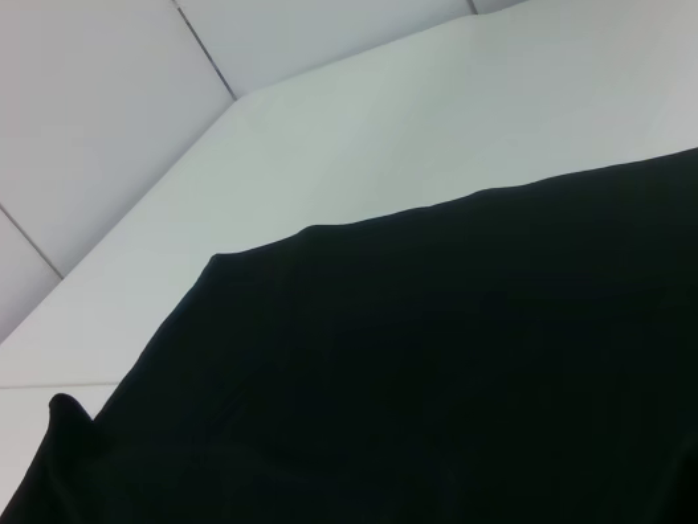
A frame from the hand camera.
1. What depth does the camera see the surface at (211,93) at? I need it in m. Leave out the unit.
1.144
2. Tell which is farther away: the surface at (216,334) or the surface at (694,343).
surface at (216,334)
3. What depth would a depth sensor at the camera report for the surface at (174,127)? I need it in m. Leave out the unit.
1.096
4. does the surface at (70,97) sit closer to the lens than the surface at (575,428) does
No.
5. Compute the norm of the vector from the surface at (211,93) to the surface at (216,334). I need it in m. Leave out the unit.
0.601
